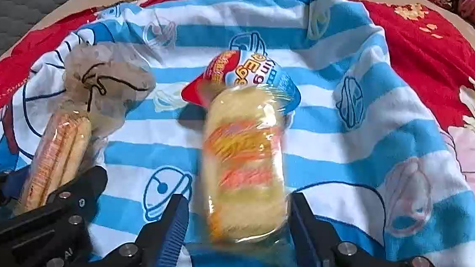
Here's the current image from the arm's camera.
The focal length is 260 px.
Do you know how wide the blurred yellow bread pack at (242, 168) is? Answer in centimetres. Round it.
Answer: 4 centimetres
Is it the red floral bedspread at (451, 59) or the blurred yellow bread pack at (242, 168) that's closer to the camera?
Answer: The blurred yellow bread pack
